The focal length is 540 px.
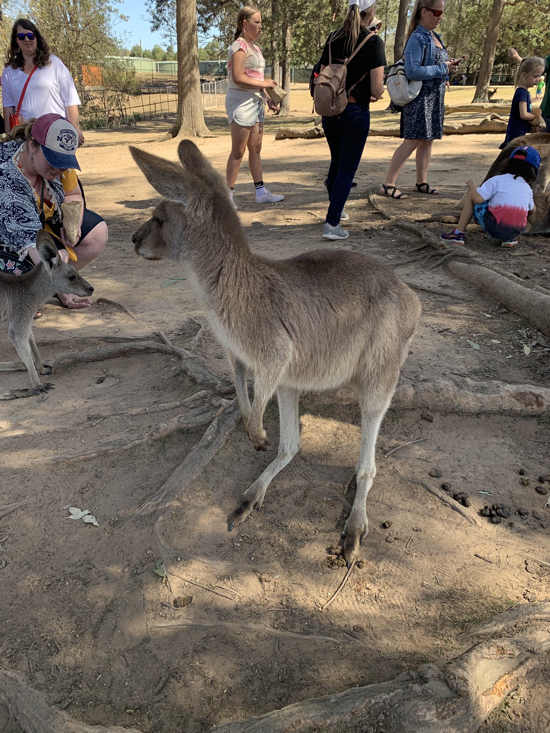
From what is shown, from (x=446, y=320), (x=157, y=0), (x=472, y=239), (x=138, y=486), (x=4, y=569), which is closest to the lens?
(x=4, y=569)

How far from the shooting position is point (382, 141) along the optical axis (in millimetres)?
11727

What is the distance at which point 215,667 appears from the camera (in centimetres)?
179

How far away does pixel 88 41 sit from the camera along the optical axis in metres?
20.3

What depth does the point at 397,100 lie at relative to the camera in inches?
237

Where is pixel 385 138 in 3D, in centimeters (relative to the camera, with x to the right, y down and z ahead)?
(250, -514, 1209)

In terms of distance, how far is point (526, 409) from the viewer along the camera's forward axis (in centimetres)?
285

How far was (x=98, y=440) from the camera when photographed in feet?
9.14

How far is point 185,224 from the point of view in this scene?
2178 mm

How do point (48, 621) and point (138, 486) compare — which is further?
point (138, 486)

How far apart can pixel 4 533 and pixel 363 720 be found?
1.65 m

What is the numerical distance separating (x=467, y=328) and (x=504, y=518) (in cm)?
170

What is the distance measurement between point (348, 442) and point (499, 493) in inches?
30.1

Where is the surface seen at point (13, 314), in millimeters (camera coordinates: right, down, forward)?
(-1738, -343, 3557)

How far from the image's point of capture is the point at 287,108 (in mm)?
19734

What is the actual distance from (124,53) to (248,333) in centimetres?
2788

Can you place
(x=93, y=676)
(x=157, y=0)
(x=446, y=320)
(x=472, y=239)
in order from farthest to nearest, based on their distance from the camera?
(x=157, y=0) > (x=472, y=239) > (x=446, y=320) > (x=93, y=676)

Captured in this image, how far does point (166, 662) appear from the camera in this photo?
1.81 meters

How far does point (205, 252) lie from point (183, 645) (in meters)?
1.48

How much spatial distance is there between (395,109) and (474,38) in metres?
27.8

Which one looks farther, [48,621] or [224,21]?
[224,21]

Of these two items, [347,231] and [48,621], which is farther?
[347,231]

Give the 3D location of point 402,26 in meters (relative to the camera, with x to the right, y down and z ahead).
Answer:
(4.30, -11.44, 18.05)
